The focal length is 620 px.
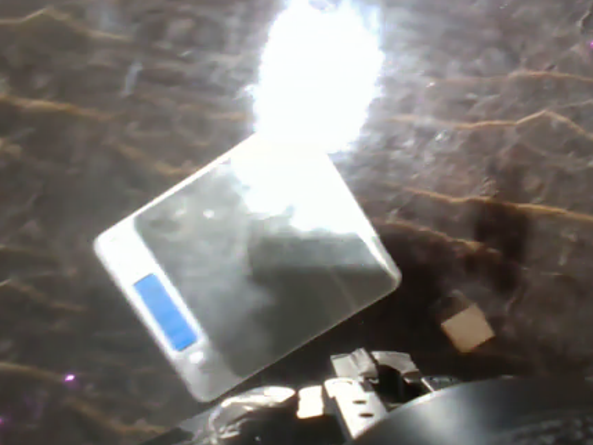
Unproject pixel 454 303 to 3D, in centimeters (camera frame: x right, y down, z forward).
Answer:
(8.3, 4.3, 33.5)

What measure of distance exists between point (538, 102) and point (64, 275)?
26.3 cm

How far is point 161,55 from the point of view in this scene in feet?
1.051

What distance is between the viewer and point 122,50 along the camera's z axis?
32.0 cm

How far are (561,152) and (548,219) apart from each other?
1.34 inches

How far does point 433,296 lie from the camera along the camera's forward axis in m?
0.334

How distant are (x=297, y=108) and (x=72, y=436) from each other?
219 mm

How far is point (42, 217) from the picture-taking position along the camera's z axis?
0.330 metres

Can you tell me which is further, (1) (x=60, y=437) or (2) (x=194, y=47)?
(1) (x=60, y=437)

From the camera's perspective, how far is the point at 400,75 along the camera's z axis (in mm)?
321

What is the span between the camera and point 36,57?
0.321 meters

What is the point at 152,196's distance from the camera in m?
0.329

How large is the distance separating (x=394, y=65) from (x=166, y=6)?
120 mm

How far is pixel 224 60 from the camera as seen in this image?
320mm

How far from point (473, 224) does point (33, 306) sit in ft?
0.786

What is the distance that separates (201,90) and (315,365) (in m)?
0.158

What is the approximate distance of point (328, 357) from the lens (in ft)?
1.104

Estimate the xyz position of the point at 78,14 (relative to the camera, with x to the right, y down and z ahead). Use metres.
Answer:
(-0.112, -0.107, 0.318)

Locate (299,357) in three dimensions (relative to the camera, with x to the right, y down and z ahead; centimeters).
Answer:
(0.1, 7.2, 33.5)

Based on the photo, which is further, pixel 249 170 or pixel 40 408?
pixel 40 408
